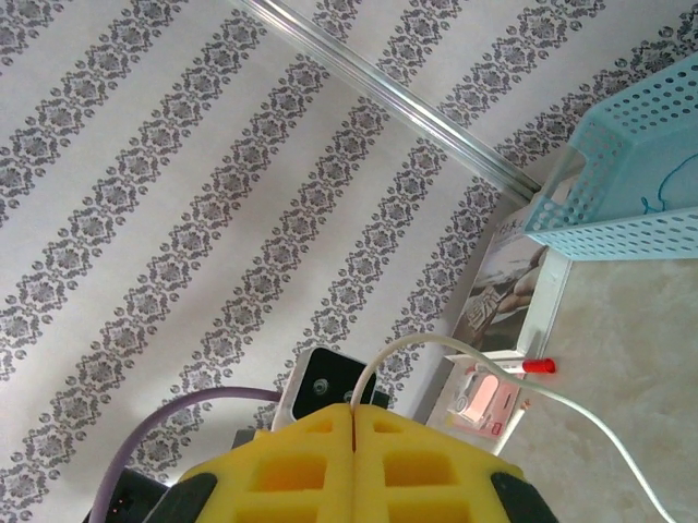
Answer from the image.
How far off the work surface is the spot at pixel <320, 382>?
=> Approx. 28.1cm
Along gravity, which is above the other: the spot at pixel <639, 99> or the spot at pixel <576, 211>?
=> The spot at pixel <639, 99>
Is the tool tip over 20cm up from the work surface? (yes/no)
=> Yes
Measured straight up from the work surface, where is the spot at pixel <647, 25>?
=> Approx. 11.4cm
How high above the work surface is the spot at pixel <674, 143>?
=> Approx. 0.0cm
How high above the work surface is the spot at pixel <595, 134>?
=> Approx. 5.6cm
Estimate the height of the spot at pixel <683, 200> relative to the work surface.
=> Approx. 0.0cm
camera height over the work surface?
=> Approx. 33.5cm
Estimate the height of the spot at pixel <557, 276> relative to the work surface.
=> Approx. 1.5cm
